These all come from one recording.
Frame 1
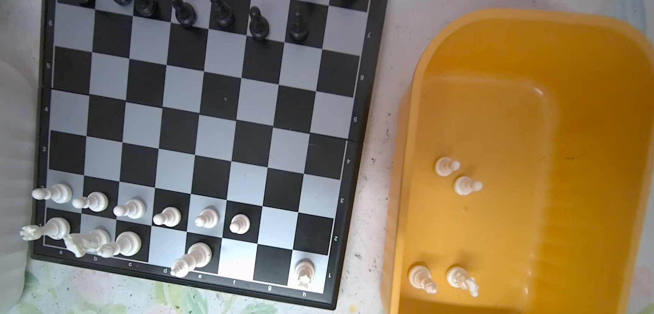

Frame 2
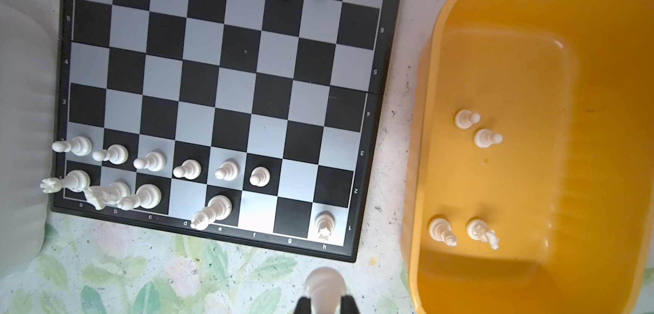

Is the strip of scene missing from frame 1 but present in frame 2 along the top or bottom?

bottom

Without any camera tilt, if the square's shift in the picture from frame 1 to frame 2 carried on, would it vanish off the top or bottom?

top

